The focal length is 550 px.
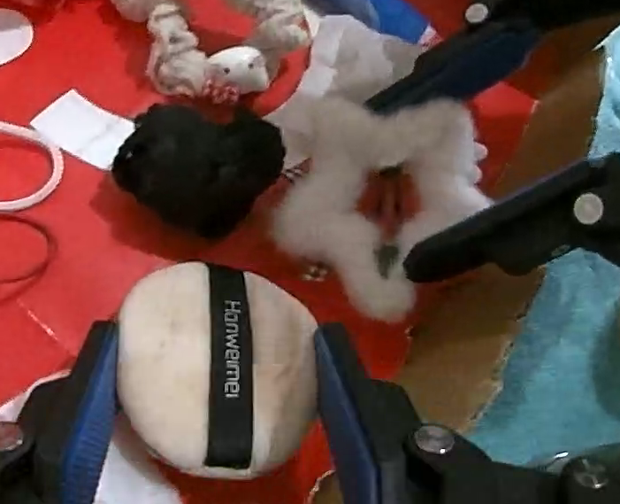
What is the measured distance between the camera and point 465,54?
138 mm

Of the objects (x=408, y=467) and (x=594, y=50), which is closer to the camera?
(x=408, y=467)

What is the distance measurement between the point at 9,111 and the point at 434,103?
13.3cm

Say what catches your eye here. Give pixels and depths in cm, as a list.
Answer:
- puff (218, 382): 11.3 cm

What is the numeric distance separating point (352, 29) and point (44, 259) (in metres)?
0.13

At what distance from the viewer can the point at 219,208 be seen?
13.9cm

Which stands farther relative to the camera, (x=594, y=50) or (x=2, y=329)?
(x=594, y=50)

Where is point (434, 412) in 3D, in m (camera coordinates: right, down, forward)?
(0.031, 0.039, 0.127)

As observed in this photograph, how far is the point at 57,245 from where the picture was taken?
0.14m

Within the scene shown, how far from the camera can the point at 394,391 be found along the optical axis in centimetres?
10.0

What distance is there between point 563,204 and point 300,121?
3.45 inches

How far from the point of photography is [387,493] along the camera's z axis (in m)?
0.08

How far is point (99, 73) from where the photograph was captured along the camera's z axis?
0.542 ft

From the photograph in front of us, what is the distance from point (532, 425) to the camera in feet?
0.56

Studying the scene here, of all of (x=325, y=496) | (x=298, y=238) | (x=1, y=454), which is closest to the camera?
(x=1, y=454)

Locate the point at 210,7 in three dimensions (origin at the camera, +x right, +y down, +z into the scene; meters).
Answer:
(-0.036, -0.092, 0.188)

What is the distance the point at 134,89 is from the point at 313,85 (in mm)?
61

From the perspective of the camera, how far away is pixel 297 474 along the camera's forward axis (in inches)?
5.23
